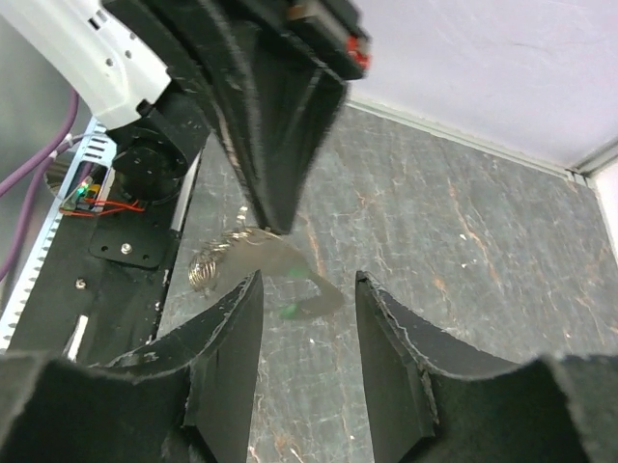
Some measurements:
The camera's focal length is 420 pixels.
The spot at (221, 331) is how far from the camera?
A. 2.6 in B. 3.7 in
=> B. 3.7 in
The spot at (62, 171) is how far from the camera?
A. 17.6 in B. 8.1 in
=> A. 17.6 in
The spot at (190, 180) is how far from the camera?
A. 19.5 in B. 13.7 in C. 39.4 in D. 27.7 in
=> A. 19.5 in
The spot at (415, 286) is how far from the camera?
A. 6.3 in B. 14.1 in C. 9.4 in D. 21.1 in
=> D. 21.1 in
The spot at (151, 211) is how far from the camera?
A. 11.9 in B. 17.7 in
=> B. 17.7 in
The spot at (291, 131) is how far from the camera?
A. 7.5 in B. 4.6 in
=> A. 7.5 in
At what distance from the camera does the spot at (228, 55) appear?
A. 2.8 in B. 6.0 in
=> B. 6.0 in
